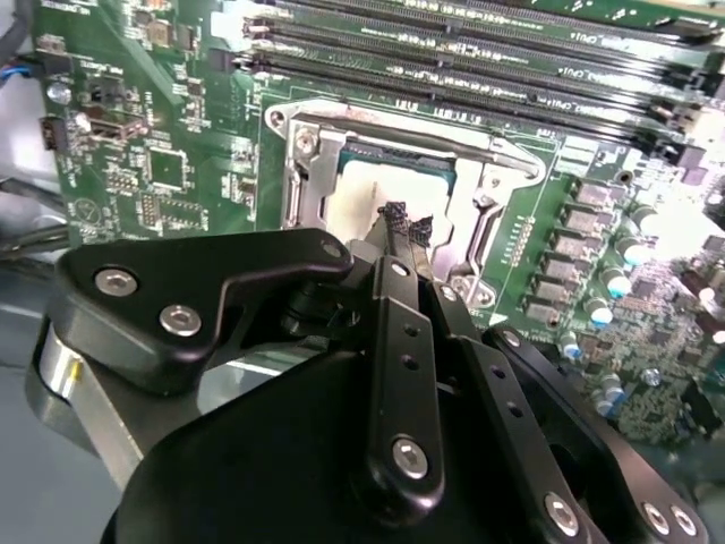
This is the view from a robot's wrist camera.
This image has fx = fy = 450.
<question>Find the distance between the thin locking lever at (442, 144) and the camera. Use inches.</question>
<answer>Around 6.2 in</answer>
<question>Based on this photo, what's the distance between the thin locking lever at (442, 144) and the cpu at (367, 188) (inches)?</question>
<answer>Around 1.2 in</answer>
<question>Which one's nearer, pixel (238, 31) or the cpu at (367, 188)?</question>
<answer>Pixel (238, 31)</answer>
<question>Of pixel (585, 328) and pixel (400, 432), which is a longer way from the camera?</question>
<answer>Pixel (585, 328)</answer>
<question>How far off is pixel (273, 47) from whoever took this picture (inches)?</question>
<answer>Around 5.9 in</answer>
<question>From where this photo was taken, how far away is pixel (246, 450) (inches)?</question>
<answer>Around 2.4 in</answer>
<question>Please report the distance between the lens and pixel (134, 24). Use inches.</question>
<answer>Around 6.2 in</answer>
